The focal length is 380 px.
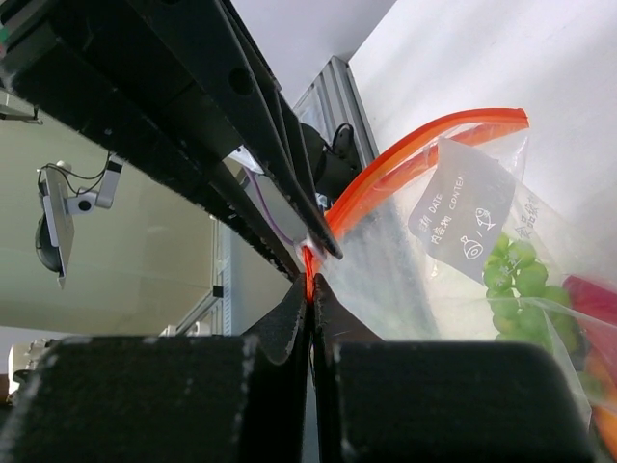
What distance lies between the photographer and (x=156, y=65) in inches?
5.02

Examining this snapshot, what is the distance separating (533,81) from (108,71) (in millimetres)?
408

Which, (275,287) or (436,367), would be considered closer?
(436,367)

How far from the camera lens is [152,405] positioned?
3.1cm

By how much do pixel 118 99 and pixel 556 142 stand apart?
14.59 inches

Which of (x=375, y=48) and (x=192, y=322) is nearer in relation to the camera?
(x=375, y=48)

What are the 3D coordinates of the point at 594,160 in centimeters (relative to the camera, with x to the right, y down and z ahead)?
(24.0, -6.3, 31.8)

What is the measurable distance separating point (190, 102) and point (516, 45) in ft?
1.371

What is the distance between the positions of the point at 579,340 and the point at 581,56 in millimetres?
264

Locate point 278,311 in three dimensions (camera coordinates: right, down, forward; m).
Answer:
(-0.009, 0.021, 0.102)

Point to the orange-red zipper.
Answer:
(415,145)

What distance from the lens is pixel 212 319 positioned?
0.935 m

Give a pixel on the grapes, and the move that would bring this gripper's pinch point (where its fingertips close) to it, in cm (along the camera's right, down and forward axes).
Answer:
(516, 275), offset (16.7, 1.6, 15.5)

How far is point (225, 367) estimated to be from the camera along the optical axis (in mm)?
33

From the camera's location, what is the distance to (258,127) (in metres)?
0.145

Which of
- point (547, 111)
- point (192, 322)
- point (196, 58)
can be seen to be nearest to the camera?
point (196, 58)

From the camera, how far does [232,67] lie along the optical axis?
0.133 metres

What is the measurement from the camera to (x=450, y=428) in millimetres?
30

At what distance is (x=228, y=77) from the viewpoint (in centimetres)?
13.4
